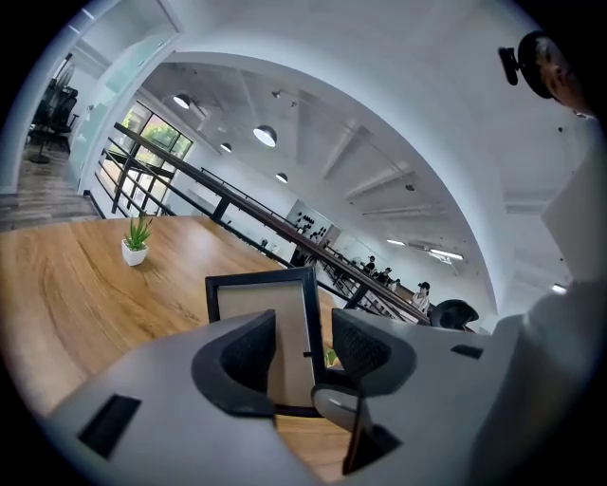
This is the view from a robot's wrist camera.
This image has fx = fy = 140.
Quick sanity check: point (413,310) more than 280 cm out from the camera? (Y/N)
N.
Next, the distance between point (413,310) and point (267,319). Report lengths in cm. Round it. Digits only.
172
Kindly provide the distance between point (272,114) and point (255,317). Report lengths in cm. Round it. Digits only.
475
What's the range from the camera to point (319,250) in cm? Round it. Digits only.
100
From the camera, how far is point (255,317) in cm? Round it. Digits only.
7
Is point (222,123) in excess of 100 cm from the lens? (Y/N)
Y.
